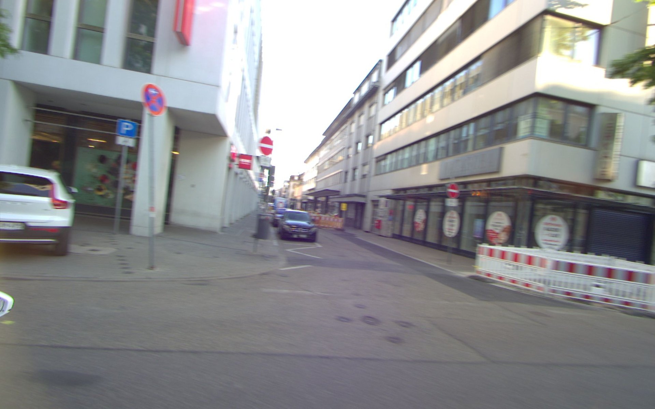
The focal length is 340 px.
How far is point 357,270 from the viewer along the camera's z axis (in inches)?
376

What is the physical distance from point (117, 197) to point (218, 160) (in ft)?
13.4

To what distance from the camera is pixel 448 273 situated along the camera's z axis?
1170 centimetres

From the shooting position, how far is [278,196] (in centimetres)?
3096

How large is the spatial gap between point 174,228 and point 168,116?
171 inches

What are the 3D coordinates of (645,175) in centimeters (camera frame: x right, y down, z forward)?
(1275, -150, 1356)

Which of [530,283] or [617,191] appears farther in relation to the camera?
[617,191]

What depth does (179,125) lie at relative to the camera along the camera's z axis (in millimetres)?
12550

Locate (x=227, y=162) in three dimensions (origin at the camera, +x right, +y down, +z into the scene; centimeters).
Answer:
(-428, -208, 1417)

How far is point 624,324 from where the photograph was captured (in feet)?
22.6

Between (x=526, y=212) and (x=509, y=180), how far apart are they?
60.6 inches

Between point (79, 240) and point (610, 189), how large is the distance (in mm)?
18403

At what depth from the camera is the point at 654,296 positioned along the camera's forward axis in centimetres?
805

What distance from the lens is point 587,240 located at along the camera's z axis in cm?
1369

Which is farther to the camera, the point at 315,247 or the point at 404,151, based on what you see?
the point at 404,151

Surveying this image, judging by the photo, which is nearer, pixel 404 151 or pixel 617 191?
pixel 617 191

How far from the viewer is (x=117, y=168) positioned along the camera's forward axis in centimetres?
1318

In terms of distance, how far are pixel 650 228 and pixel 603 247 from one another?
2.42 metres

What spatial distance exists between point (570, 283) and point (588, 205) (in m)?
4.86

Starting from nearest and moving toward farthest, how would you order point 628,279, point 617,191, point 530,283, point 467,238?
point 628,279, point 530,283, point 617,191, point 467,238

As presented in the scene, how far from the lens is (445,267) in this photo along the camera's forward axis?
13089 mm

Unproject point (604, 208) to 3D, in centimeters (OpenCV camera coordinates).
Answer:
(1082, -21, 1322)

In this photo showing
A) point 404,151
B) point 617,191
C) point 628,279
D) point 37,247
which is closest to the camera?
point 37,247
